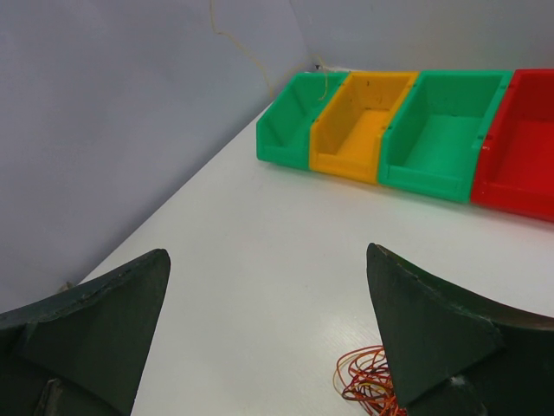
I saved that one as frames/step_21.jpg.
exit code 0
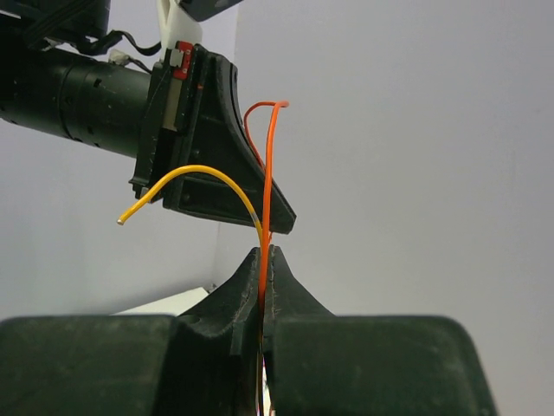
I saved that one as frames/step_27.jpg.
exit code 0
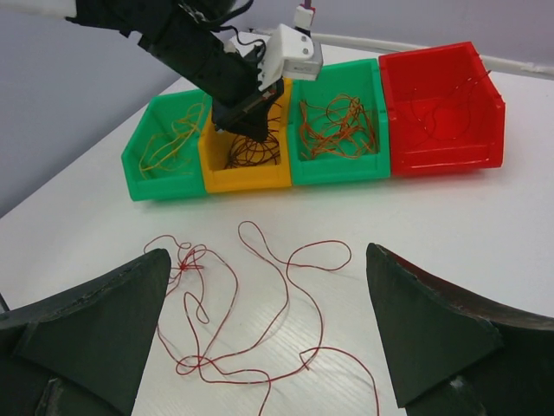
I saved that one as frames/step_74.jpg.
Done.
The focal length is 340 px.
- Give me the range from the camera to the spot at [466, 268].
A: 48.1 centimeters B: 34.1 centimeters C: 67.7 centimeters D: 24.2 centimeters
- B
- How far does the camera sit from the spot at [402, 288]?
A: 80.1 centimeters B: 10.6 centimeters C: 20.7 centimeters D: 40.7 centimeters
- B
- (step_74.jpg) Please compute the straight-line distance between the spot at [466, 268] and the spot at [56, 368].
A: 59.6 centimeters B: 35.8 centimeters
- B
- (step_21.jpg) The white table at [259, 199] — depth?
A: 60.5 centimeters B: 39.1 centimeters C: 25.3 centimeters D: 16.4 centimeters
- A
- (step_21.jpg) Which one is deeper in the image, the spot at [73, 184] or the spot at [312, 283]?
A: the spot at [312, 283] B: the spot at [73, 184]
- B
